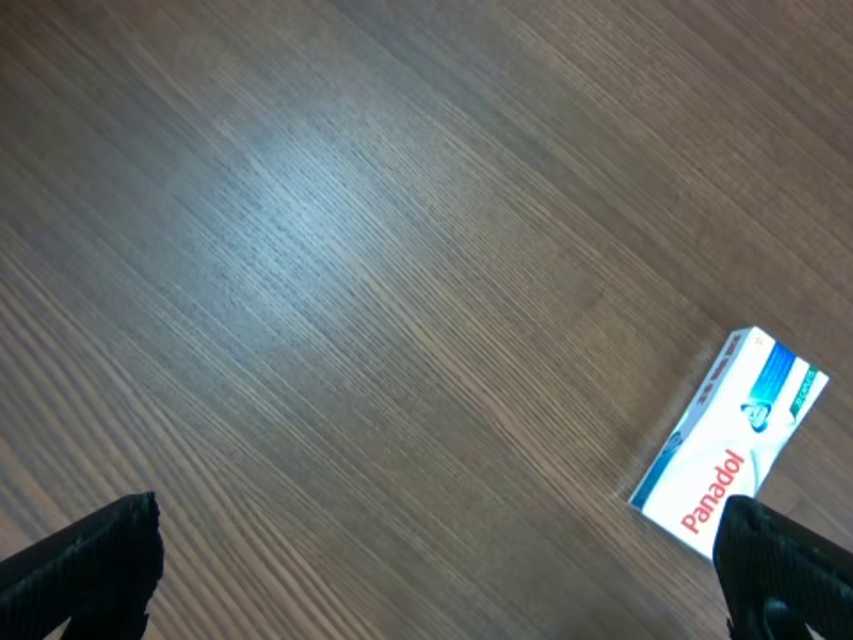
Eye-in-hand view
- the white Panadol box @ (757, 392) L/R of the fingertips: Right.
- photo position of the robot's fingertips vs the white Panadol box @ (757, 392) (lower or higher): Lower.
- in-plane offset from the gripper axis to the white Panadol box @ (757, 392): 17.1 centimetres to the right, then 9.8 centimetres down.
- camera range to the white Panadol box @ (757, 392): 30.9 centimetres.
